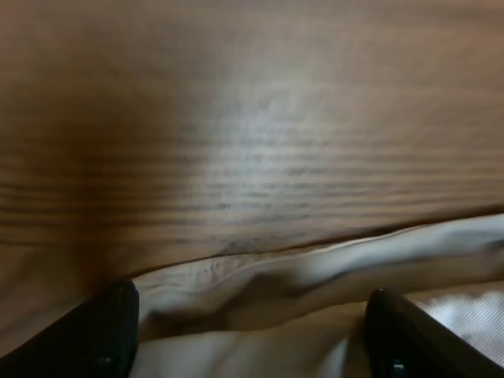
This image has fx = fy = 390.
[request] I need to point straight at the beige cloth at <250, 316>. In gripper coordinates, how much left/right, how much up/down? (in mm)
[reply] Left 1 millimeter, down 37 millimeters
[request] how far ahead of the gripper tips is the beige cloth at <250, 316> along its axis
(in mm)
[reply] About 29 millimeters
